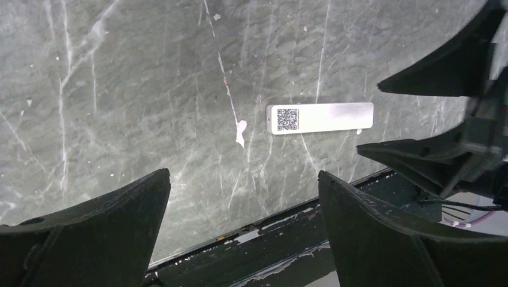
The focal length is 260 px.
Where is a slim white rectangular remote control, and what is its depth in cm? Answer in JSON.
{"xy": [302, 118], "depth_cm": 31.6}
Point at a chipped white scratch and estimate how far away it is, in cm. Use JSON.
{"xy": [318, 89], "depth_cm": 34.0}
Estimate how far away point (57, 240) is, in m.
0.063
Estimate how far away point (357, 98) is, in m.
0.362
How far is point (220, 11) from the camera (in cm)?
28.7
